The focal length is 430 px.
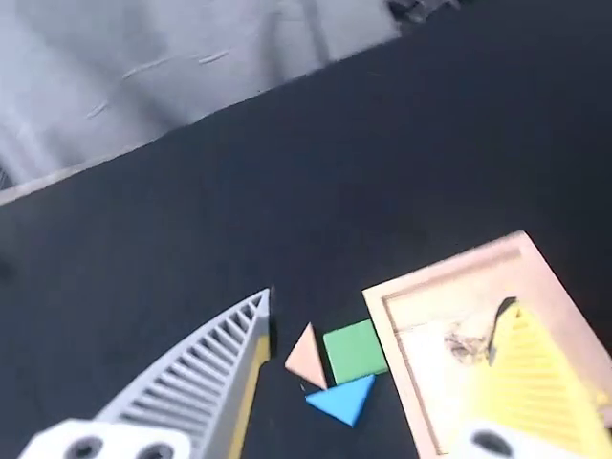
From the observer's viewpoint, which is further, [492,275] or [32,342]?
[32,342]

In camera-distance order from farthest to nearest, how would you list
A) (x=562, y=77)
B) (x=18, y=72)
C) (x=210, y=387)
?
(x=18, y=72)
(x=562, y=77)
(x=210, y=387)

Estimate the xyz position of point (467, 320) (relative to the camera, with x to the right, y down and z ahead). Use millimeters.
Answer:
(112, 63, 286)

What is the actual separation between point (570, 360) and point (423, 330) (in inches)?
3.33

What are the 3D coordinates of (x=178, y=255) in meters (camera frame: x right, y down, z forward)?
(-0.104, 0.028, 0.386)

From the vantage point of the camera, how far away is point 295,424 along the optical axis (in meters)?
0.283

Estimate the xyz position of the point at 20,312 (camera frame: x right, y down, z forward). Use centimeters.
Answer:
(-25.6, 8.2, 40.6)

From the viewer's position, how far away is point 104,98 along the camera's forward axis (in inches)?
21.80

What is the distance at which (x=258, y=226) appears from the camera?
1.240ft

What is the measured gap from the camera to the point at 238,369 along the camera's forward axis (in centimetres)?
9.7

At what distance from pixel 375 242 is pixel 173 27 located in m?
0.361

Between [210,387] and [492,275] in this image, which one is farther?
[492,275]

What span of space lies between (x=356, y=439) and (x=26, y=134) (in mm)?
547

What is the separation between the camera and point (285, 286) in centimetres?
33.8

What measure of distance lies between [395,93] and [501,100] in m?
0.091

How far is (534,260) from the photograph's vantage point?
29.2 cm

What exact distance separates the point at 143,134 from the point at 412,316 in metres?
0.440

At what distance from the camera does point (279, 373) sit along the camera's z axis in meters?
0.303

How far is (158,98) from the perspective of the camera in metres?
0.554

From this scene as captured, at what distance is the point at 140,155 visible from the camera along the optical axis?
0.478m

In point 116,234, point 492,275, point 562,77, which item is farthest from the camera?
point 116,234

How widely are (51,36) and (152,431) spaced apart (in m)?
0.570

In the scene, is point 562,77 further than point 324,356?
Yes
